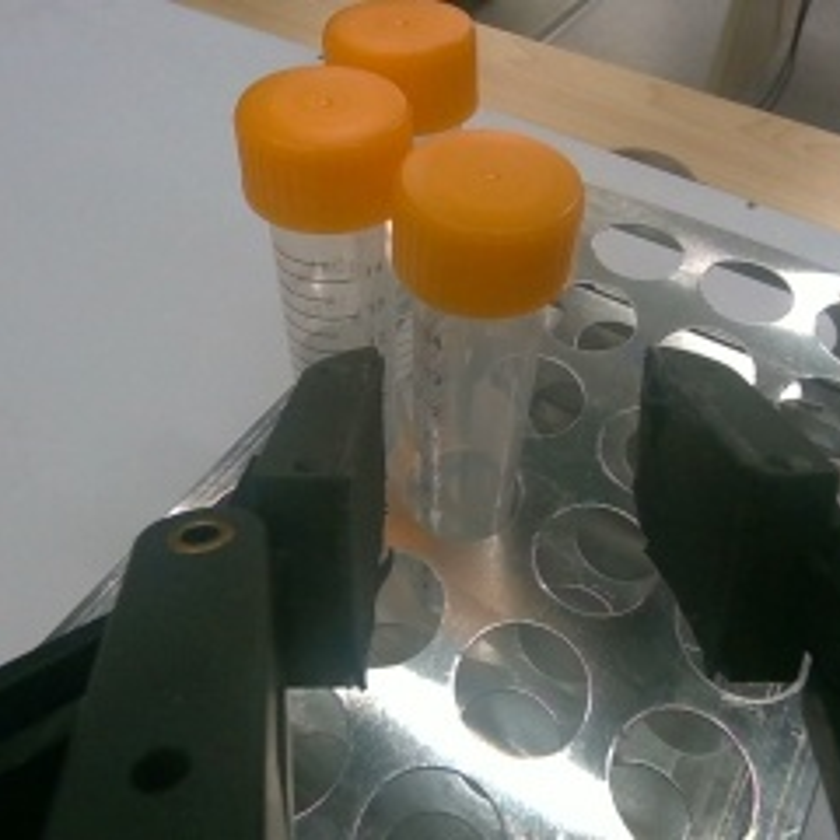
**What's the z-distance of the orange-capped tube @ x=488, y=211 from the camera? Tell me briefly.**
The orange-capped tube @ x=488, y=211 sits about 78 mm away.

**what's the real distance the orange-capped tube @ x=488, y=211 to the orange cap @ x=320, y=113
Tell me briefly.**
My estimate is 25 mm.

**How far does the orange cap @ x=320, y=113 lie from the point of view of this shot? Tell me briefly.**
That's 87 mm.

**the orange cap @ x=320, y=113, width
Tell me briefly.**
Roughly 19 mm.

